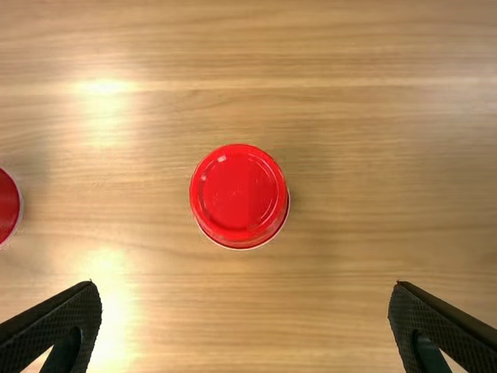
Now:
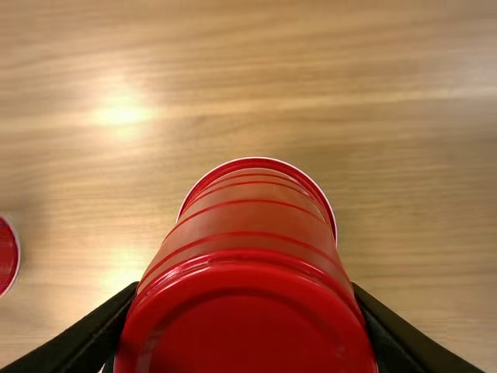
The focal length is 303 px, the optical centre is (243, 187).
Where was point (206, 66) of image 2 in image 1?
[200, 48]
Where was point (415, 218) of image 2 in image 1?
[372, 184]
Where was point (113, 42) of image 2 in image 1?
[118, 22]
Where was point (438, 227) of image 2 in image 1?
[391, 191]
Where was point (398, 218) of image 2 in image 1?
[359, 183]
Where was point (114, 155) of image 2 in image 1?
[114, 120]
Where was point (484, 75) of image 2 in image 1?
[431, 68]
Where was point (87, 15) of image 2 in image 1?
out of view
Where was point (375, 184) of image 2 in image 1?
[340, 154]
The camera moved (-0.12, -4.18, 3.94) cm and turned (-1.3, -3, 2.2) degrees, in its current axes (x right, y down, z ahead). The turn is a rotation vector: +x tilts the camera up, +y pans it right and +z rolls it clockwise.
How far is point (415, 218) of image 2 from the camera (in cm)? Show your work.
In image 1: (372, 184)
Lens distortion: small
Corrected for the turn = (372, 184) rotated by (1.3, 3, -2.2) degrees = (391, 172)
Shift in y = 172 - 218 = -46 px
Pixels from centre = 172 - 187 = -15 px
Depth = (focal length × move down - pixels from centre × move ahead) / shift = (303 × (-4.18) - (-15) × 3.94) / (-46) = (-1266.54 - (-59.1)) / (-46) = -1207.44 / (-46) = 26.2 cm
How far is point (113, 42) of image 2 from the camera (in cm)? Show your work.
In image 1: (118, 22)
Lens distortion: small
Corrected for the turn = (118, 22) rotated by (1.3, 3, -2.2) degrees = (129, 21)
Shift in y = 21 - 42 = -21 px
Pixels from centre = 21 - 187 = -166 px
Depth = (focal length × move down - pixels from centre × move ahead) / shift = (303 × (-4.18) - (-166) × 3.94) / (-21) = (-1266.54 - (-654.04)) / (-21) = -612.5 / (-21) = 29.2 cm
